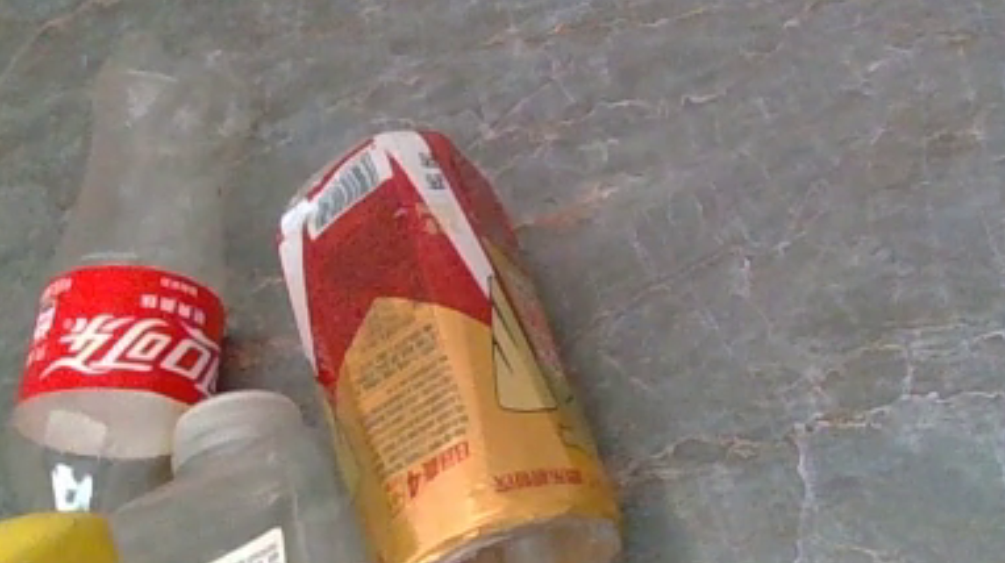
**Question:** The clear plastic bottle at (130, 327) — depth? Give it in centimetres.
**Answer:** Roughly 34.0 centimeters.

